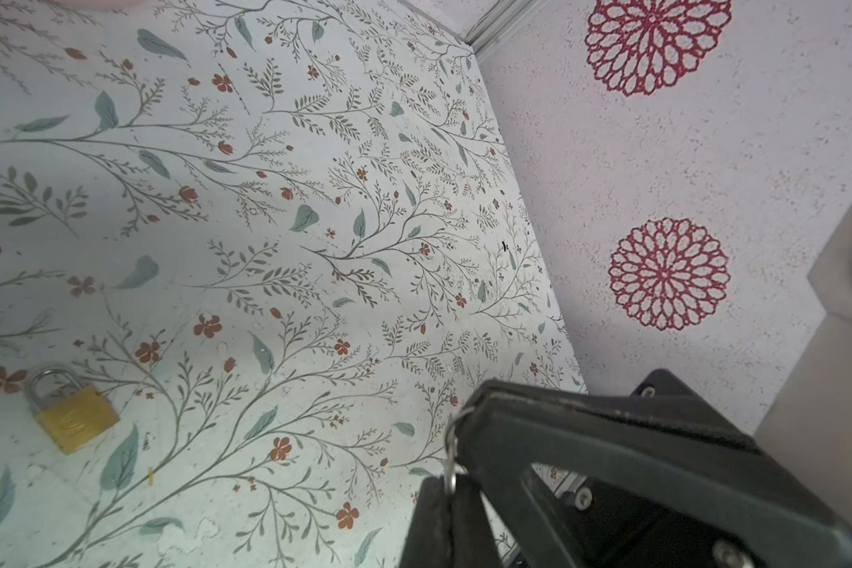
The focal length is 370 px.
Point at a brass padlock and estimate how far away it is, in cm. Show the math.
Position in the image: (80, 416)
Endpoints: (39, 371), (94, 437)
Size in the image = sqrt((94 - 39)**2 + (437 - 371)**2) = 86 px
Physical size ~ 4.3 cm
Distance = focal length * physical size / size in the image = 370 * 4.3 / 86 = 18.5 cm
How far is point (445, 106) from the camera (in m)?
0.588
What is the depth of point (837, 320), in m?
0.104
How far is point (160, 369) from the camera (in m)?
0.236
